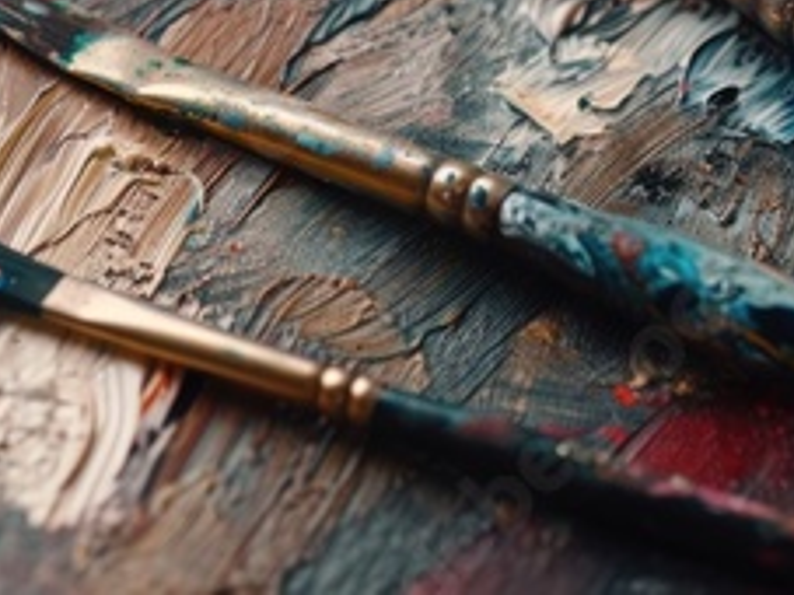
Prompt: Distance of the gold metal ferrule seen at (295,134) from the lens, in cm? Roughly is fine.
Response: It's roughly 22 cm from the lens.

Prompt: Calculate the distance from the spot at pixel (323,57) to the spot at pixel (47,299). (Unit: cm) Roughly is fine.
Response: 4 cm

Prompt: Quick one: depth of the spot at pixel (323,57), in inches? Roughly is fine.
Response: The spot at pixel (323,57) sits about 9 in away.

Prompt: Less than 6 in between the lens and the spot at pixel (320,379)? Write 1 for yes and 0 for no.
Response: 0

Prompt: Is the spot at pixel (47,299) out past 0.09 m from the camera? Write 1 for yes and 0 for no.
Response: 1

